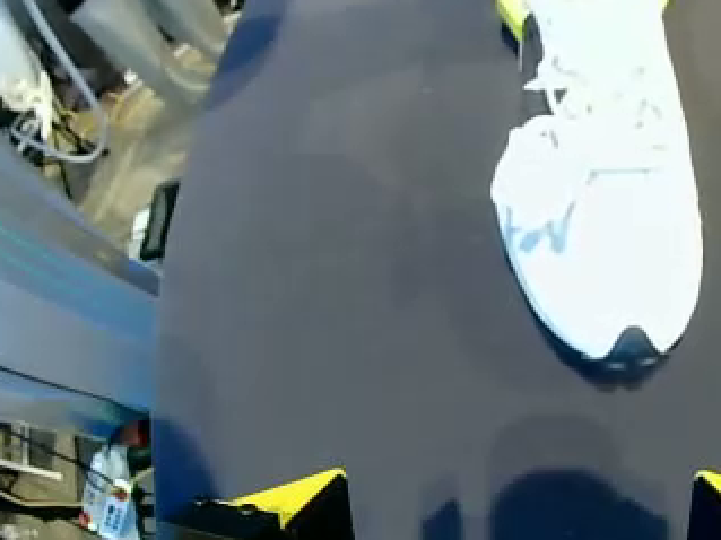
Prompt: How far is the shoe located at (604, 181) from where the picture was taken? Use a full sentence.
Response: The z-distance from the camera to the shoe located at (604, 181) is 0.189 metres.

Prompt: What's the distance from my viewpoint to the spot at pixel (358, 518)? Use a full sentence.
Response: From the viewpoint of this photo, the spot at pixel (358, 518) is 0.242 metres away.

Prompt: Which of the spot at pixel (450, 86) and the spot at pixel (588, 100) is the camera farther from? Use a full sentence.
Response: Comparing how far the spot at pixel (450, 86) and the spot at pixel (588, 100) are from the camera, the farther is the spot at pixel (450, 86).

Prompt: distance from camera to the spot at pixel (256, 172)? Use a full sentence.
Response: From the lens, the spot at pixel (256, 172) is about 0.373 metres away.

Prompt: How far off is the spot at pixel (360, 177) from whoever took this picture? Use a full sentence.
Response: From the viewpoint of this photo, the spot at pixel (360, 177) is 0.328 metres away.

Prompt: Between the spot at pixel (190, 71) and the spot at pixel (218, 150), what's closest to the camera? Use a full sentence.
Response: Of the two, the spot at pixel (190, 71) and the spot at pixel (218, 150), the one nearest the camera is the spot at pixel (218, 150).

